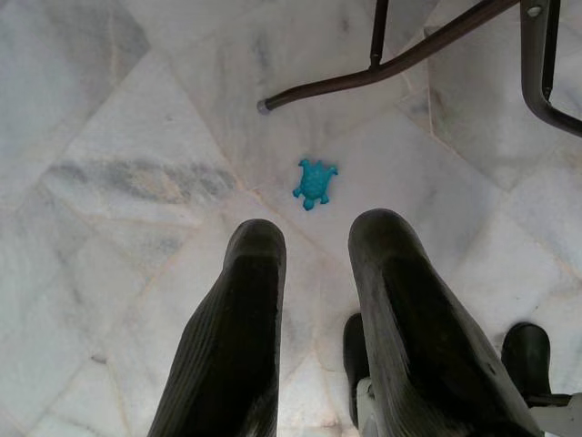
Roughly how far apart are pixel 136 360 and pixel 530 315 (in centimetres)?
66.4

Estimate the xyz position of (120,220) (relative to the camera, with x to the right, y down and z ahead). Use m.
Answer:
(-0.312, 0.009, 0.663)

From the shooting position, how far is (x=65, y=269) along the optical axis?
66.1 cm

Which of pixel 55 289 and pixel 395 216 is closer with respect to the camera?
pixel 395 216

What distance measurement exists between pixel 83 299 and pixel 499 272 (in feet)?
2.353

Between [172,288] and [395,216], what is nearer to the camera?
[395,216]

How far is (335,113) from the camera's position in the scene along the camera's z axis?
0.636 metres

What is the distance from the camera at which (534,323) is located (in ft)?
1.964

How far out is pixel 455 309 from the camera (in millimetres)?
68

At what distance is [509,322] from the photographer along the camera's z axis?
60.3cm

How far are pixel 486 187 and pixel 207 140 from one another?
48.5 centimetres

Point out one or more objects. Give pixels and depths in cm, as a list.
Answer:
- blue turtle toy [314, 182]: 63.1 cm

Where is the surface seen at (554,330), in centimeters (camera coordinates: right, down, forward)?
(42.1, 18.7, 59.4)

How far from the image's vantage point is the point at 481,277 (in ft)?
1.999

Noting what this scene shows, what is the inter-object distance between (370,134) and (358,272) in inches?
22.46

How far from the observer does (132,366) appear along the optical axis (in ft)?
2.073

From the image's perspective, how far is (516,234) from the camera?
610 millimetres

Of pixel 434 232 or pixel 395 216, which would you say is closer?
pixel 395 216
